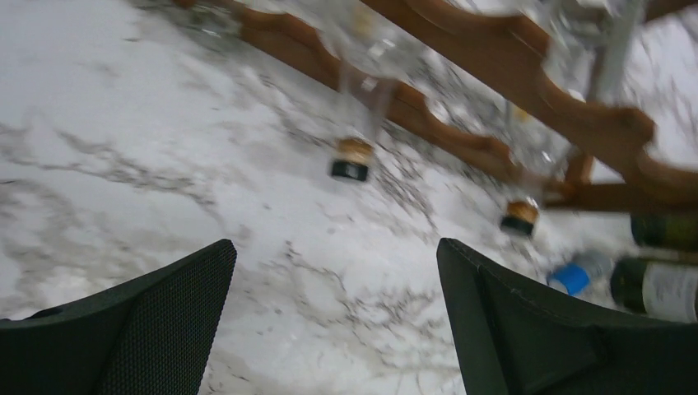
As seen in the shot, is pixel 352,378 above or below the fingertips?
below
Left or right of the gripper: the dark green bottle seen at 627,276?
right
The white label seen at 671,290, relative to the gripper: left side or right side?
right
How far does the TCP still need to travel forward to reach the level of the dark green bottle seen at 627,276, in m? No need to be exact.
0.12 m
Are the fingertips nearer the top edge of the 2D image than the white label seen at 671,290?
yes
